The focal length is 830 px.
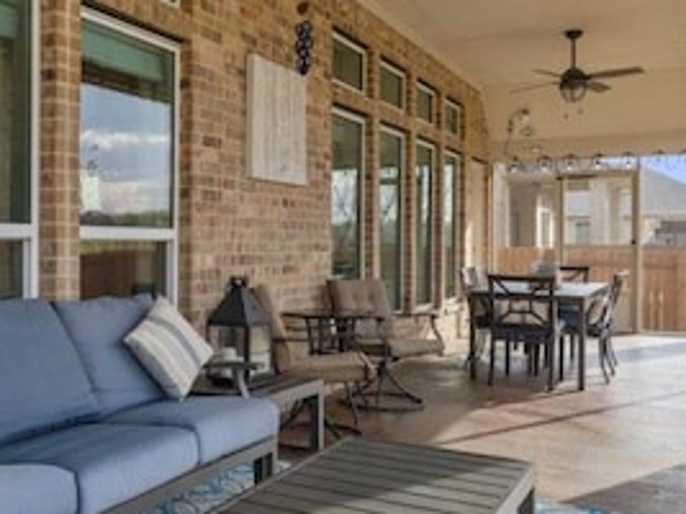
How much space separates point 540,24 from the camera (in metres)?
7.87

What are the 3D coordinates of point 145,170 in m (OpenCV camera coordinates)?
(-1.06, -0.46, 4.35)

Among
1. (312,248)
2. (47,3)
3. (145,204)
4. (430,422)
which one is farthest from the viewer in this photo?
(312,248)

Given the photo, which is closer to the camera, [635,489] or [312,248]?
[635,489]

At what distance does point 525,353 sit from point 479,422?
117 inches

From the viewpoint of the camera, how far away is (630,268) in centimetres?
1105

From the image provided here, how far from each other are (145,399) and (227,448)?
44cm

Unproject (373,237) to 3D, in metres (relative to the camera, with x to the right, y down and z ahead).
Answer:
(0.24, -0.17, 7.18)

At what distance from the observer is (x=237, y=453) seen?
317 cm

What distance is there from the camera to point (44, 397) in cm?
279

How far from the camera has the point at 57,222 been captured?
139 inches

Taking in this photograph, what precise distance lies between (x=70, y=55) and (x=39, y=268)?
37.6 inches

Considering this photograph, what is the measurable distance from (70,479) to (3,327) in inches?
29.8

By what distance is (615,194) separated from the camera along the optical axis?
11251 millimetres

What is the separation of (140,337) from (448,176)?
6.70 m

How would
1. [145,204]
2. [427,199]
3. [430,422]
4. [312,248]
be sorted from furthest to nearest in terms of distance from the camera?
[427,199]
[312,248]
[430,422]
[145,204]

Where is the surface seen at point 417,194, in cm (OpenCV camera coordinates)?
(70, -63, 840)

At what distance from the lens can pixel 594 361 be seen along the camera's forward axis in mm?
8093

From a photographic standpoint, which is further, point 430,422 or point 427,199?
point 427,199

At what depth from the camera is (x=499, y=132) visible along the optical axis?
36.6 feet

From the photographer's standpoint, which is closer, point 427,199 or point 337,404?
point 337,404

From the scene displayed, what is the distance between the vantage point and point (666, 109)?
34.5ft

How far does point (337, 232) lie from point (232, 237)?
71.3 inches
